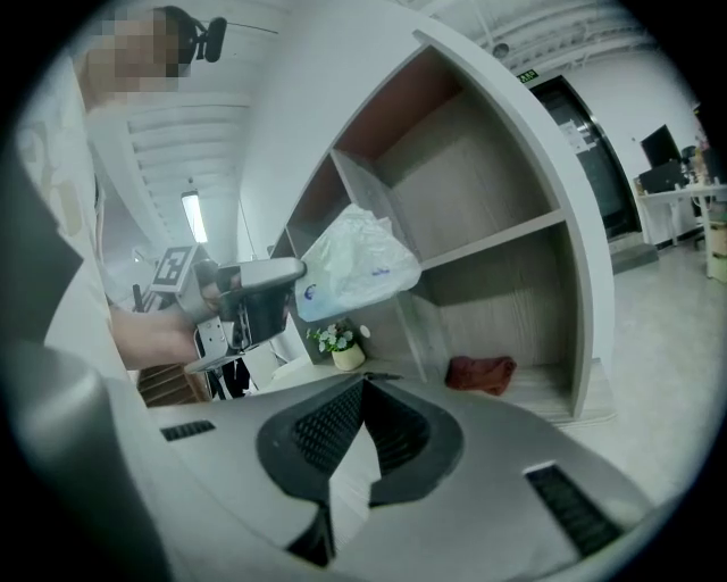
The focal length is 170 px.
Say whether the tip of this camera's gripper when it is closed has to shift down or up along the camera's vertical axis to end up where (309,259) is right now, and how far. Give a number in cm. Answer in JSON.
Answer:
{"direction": "up", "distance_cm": 8.9}

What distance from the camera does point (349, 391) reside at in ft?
0.279

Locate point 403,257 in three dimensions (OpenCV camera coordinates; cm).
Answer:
(3.5, -2.6, 14.5)

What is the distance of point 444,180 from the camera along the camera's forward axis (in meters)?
0.285

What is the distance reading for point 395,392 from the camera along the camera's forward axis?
79 mm

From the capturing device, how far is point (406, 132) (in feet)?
0.956

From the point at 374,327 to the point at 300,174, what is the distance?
0.686 meters

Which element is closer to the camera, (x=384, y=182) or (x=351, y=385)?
(x=351, y=385)

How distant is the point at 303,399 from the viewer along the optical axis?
7.0 centimetres

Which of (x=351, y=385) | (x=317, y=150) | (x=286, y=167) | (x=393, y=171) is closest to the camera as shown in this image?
(x=351, y=385)

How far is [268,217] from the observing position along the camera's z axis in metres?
1.020

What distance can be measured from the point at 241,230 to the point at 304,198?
207.2 cm

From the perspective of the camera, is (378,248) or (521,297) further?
(521,297)

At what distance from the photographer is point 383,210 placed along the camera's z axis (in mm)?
327

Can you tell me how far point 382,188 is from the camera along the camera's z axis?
0.350 m

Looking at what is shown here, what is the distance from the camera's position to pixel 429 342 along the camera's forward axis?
0.325 meters

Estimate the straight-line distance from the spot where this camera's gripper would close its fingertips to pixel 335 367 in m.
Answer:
0.627

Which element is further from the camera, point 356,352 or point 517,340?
point 356,352

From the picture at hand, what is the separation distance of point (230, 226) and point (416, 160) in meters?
2.991

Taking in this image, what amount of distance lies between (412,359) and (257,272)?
0.471 metres

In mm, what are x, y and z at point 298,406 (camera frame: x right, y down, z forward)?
(-29, 52, 63)

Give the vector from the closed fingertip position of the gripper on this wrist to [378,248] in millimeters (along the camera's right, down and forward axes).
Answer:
(19, -85, 33)

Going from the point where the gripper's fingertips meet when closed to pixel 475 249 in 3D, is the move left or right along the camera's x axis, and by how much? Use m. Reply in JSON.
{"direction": "right", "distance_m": 0.139}

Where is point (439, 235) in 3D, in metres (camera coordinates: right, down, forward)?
(0.156, -0.107, 0.333)

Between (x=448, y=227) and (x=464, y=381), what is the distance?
0.314 m

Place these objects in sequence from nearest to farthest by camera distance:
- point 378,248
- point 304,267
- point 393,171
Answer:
point 378,248
point 304,267
point 393,171

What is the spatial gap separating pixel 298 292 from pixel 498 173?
37.6cm
